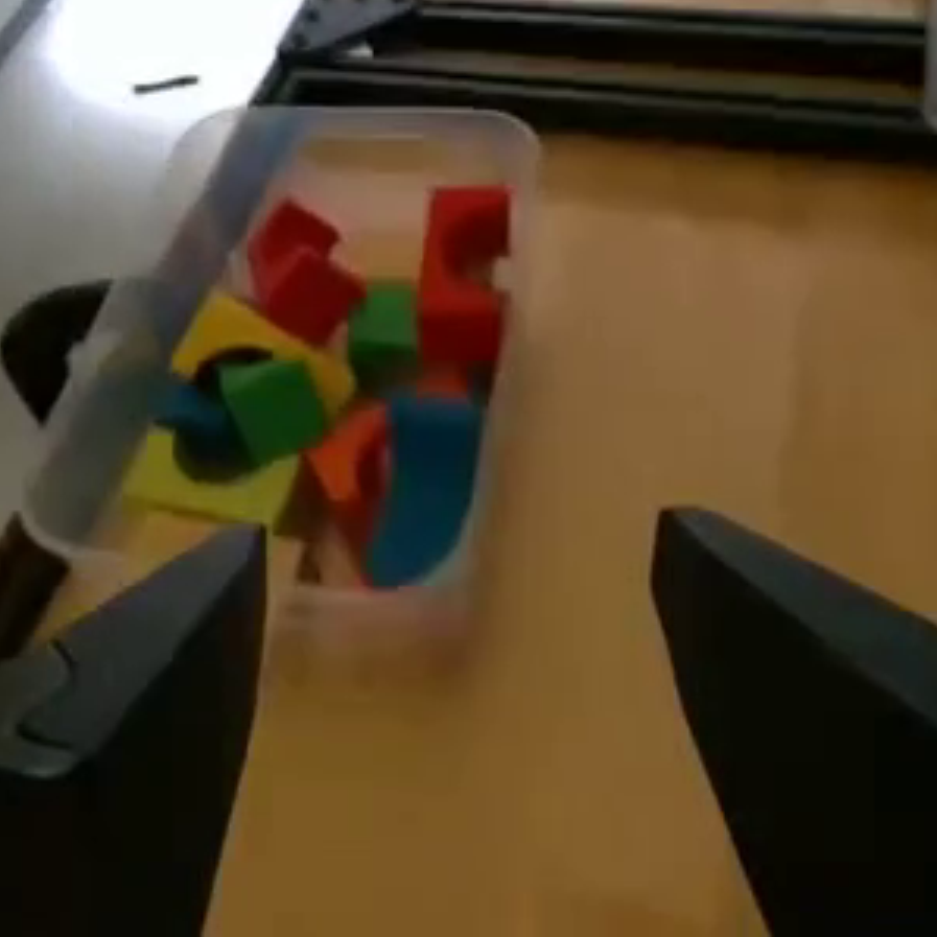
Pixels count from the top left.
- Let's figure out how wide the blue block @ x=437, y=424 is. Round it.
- Probably around 0.03 meters.
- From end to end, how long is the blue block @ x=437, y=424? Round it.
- I'd put the blue block @ x=437, y=424 at 0.06 meters.
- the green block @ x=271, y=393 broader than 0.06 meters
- no
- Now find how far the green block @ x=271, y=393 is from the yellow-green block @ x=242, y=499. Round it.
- roughly 0.04 meters
